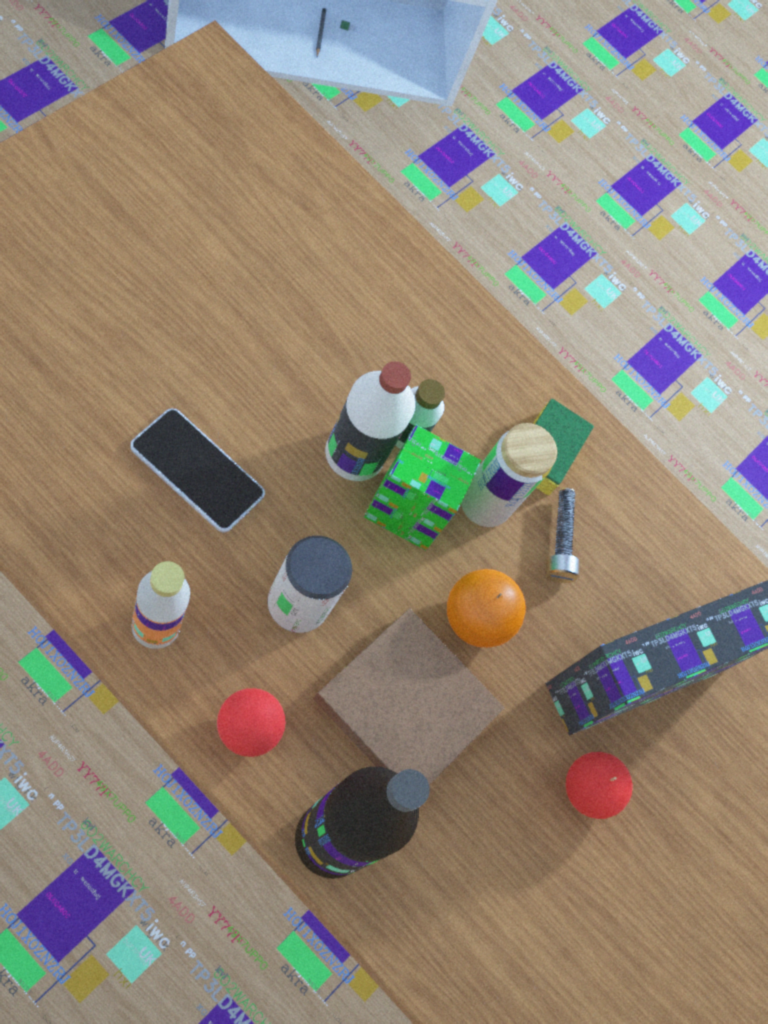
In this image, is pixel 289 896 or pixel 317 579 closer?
pixel 317 579

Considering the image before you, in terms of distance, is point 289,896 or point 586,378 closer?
point 289,896

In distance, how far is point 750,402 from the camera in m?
2.424

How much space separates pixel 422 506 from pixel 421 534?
2.44 inches

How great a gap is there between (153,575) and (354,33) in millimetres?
1757

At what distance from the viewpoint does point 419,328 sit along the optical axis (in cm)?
145.9

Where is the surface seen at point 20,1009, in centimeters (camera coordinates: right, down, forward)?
(-51.1, 70.0, 171.9)

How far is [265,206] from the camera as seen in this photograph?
1.471 m

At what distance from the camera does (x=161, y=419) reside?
1.326 m

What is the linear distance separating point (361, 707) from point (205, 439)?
0.338 metres

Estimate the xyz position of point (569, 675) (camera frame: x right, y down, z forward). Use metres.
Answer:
(0.193, 0.170, 1.269)

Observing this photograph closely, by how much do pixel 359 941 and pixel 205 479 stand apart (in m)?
0.498

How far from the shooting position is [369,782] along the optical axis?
1015 mm

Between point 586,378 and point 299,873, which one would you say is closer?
point 299,873

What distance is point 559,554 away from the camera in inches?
53.66

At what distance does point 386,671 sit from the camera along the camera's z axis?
1.260 metres

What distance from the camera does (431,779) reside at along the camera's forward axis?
1229mm
